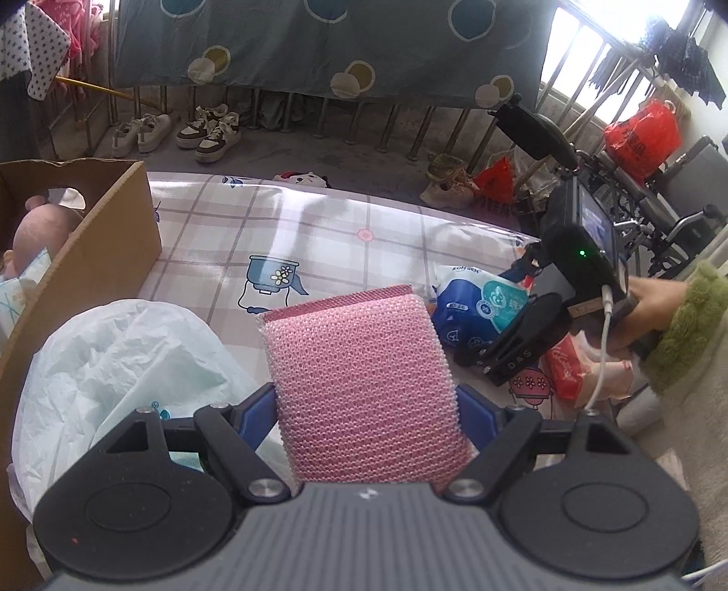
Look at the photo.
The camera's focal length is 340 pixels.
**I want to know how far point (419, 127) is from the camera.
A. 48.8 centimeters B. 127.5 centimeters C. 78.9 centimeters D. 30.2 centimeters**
B

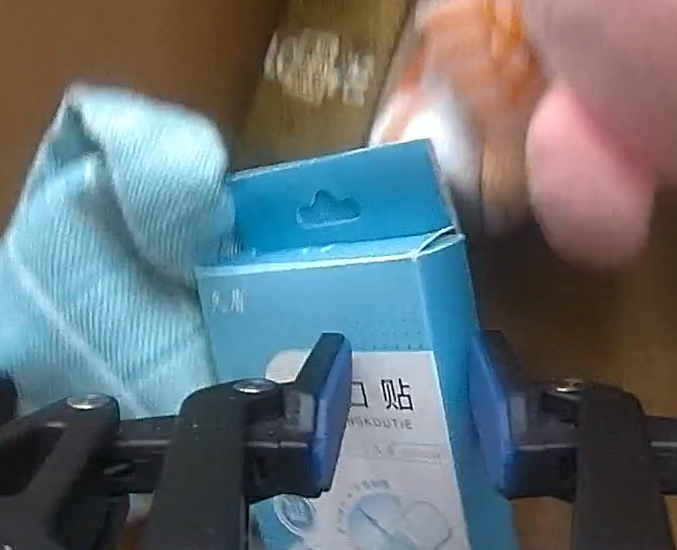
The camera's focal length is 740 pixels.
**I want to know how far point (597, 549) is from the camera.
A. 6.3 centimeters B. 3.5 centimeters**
A

